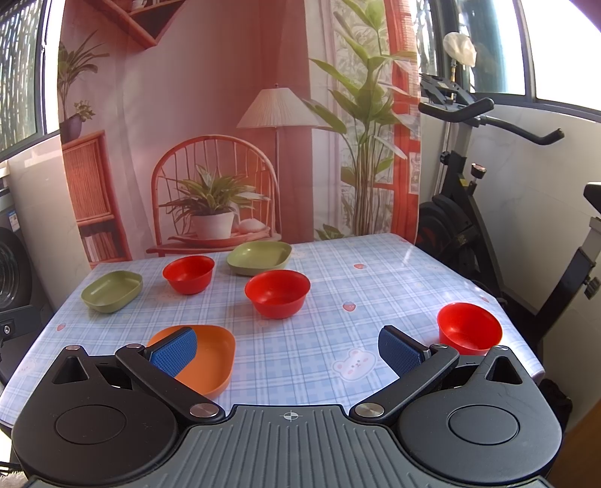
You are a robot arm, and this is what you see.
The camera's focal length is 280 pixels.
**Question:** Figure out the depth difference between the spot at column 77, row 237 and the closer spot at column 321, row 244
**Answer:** 35.9 cm farther.

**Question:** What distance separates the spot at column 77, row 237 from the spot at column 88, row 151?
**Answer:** roughly 65.0 cm

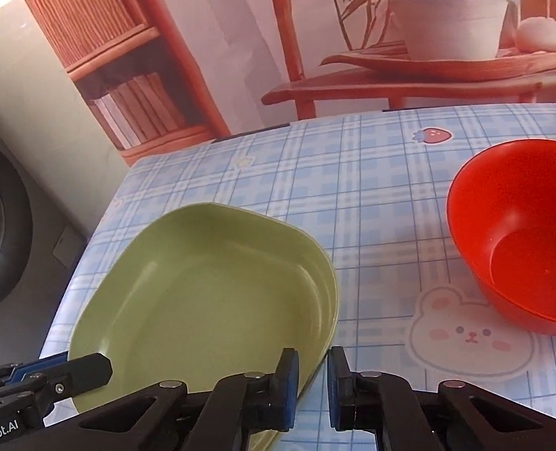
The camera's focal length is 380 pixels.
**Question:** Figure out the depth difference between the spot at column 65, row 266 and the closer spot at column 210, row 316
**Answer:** 98.6 cm farther.

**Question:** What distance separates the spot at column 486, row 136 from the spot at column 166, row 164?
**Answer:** roughly 31.4 cm

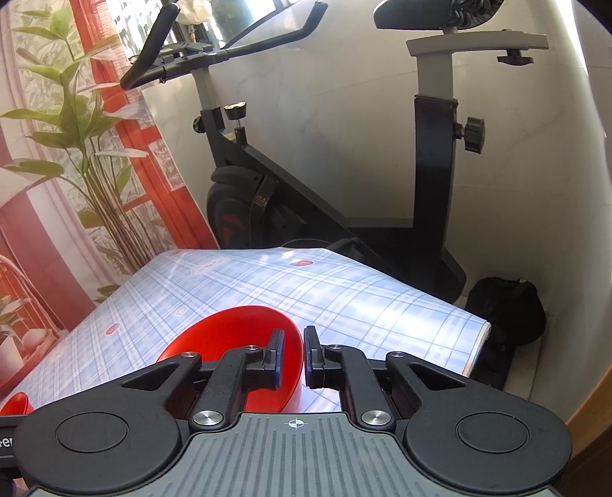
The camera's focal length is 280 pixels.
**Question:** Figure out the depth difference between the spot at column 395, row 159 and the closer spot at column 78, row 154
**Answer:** 19.5 cm farther.

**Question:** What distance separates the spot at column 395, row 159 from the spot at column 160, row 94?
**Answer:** roughly 90.5 cm

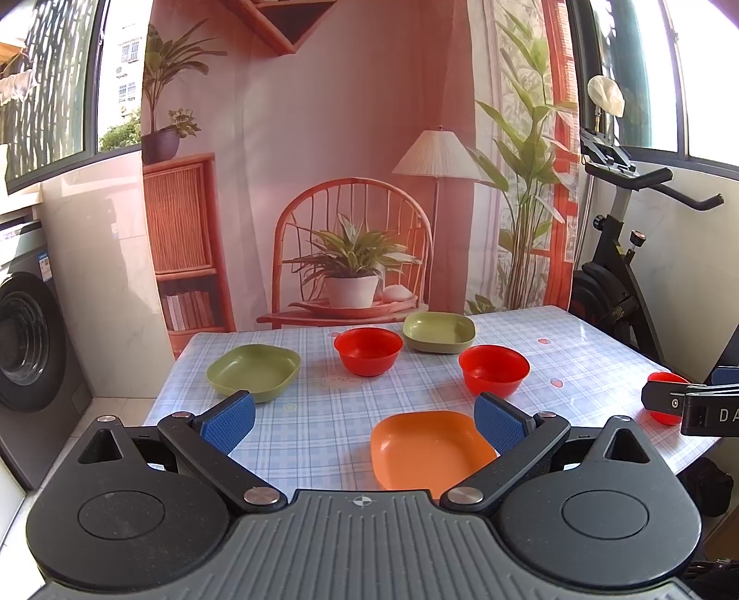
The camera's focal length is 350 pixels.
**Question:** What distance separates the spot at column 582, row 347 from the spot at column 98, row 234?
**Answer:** roughly 158.1 cm

